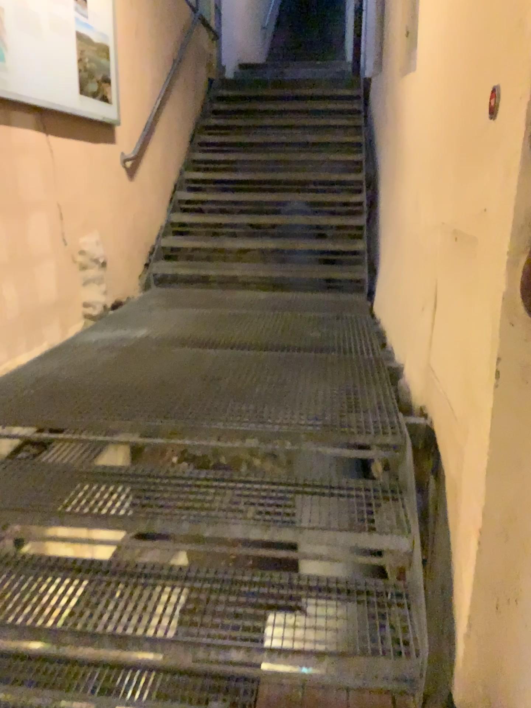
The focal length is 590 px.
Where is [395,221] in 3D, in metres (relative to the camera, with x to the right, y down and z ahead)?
(0.80, -0.76, 3.59)

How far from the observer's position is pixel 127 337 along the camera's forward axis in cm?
310

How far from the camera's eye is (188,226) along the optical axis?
15.8 ft

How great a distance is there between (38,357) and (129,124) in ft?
7.02

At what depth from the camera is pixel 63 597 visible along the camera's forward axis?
5.50ft

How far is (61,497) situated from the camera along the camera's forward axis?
1871 millimetres

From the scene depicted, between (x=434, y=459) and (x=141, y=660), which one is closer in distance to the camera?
(x=141, y=660)

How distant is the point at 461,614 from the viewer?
4.77ft

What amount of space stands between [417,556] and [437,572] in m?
0.07

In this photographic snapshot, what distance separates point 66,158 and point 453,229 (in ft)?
7.35

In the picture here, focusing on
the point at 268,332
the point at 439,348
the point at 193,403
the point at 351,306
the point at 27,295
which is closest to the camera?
the point at 439,348

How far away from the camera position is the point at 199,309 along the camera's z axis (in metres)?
3.78

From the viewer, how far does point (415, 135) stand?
120 inches

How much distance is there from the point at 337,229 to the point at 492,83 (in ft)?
11.1

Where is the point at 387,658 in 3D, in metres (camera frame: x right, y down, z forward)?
(0.32, 0.80, 1.52)

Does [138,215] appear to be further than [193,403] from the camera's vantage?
Yes

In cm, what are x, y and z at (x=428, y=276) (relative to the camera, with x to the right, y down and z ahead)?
(60, -25, 217)

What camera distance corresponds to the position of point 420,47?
9.04ft

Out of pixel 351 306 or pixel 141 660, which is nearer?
pixel 141 660

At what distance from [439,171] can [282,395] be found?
3.22ft

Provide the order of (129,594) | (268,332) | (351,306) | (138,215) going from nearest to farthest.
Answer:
1. (129,594)
2. (268,332)
3. (351,306)
4. (138,215)

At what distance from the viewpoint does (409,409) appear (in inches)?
92.0

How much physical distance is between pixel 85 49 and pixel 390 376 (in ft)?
7.90
